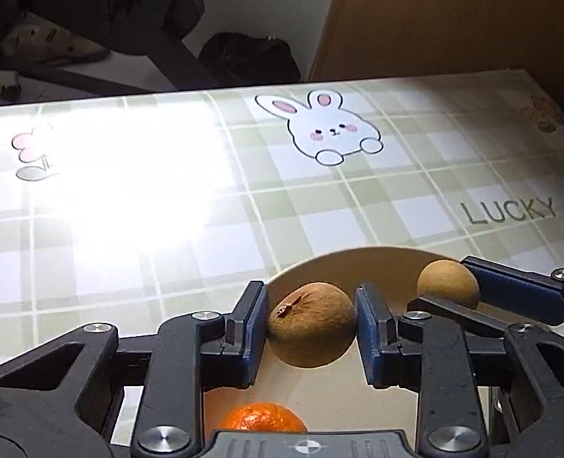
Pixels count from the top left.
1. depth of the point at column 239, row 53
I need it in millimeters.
1135 millimeters.
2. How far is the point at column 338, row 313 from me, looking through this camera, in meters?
0.139 meters.
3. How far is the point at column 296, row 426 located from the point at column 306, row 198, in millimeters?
153 millimeters.
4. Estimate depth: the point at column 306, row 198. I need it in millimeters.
302 millimeters.
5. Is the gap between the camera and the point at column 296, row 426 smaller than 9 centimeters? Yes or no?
No.
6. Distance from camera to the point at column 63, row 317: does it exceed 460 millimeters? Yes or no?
No.
